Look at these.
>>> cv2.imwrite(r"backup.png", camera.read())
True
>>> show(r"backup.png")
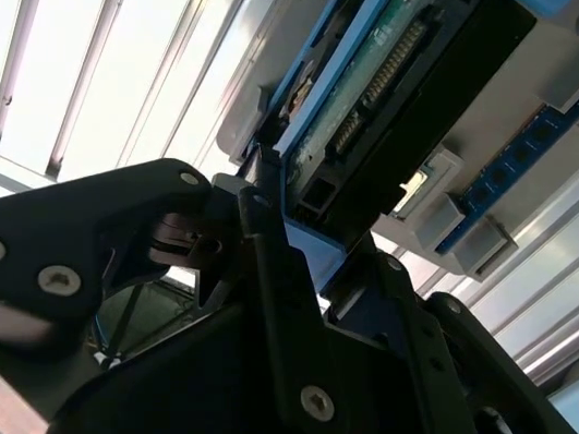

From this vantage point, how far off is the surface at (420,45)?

Roughly 10.3 centimetres.

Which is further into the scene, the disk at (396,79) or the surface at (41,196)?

The disk at (396,79).

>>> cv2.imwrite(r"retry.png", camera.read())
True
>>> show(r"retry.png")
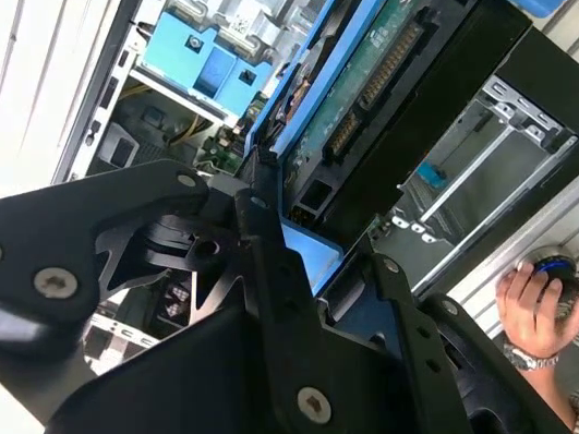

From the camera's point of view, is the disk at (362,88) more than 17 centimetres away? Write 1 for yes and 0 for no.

0

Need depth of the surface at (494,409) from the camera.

Roughly 9.9 centimetres.

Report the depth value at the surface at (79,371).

Roughly 6.5 centimetres.

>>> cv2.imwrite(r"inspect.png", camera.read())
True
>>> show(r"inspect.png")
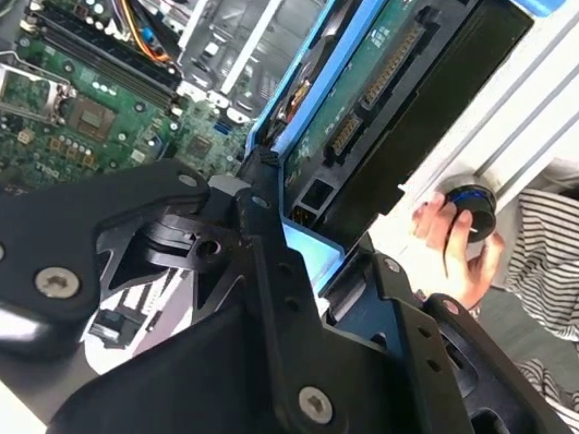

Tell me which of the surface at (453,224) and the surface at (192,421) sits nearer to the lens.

The surface at (192,421).

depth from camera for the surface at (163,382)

Roughly 6.3 centimetres.

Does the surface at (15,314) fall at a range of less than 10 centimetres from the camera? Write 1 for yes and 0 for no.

1

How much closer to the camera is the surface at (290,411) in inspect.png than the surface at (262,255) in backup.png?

2.9 centimetres.

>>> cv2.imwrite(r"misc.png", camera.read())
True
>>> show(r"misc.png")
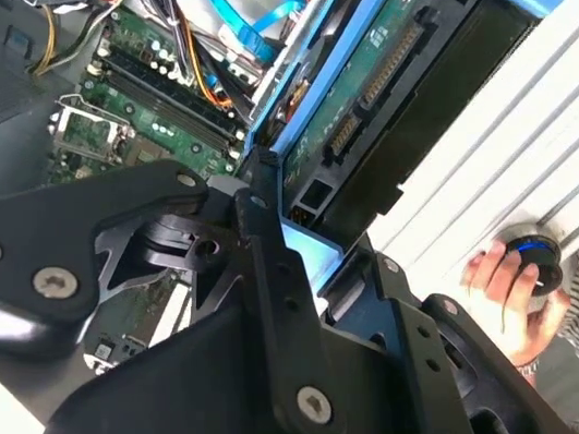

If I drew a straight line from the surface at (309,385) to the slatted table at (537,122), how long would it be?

Roughly 44.3 centimetres.

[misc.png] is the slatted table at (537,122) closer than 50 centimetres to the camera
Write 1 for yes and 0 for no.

1

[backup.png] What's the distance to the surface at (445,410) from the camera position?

Roughly 7.7 centimetres.

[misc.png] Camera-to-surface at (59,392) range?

Roughly 6.0 centimetres.

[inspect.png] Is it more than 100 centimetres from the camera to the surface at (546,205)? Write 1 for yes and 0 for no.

0

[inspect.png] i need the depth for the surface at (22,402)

Roughly 5.7 centimetres.

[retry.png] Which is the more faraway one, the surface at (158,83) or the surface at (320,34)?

The surface at (158,83).

